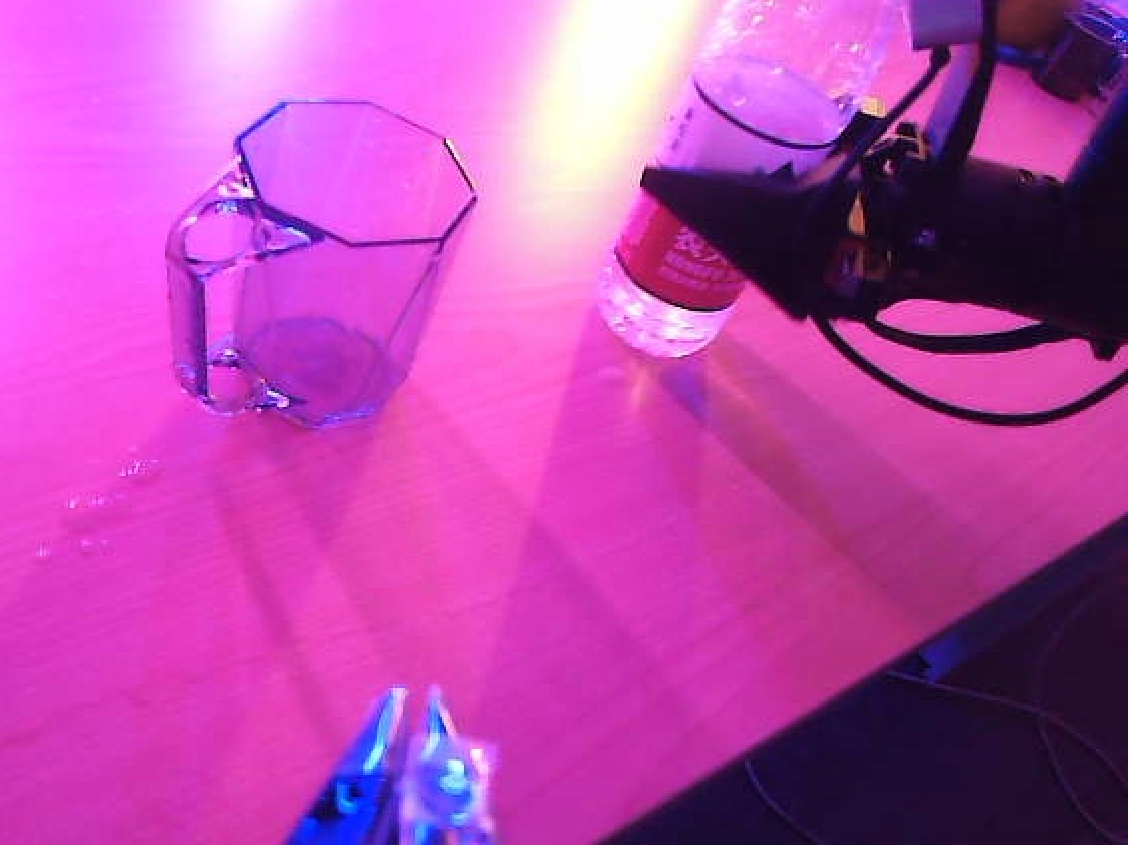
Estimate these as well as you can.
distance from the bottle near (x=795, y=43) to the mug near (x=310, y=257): 20.5 centimetres.
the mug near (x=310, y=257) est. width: 8.8 centimetres.
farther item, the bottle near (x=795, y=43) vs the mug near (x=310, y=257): The bottle.
